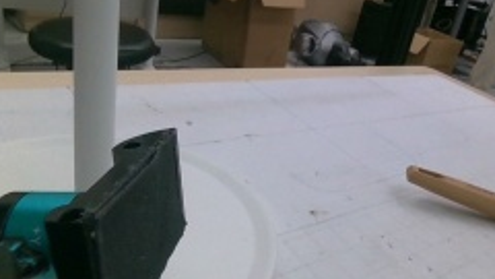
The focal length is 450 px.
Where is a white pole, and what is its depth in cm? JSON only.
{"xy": [91, 125], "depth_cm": 21.1}
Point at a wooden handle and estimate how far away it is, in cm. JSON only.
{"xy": [473, 197], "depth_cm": 36.2}
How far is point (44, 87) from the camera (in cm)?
41.2
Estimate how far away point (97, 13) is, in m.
0.191
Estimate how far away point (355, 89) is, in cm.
60.8
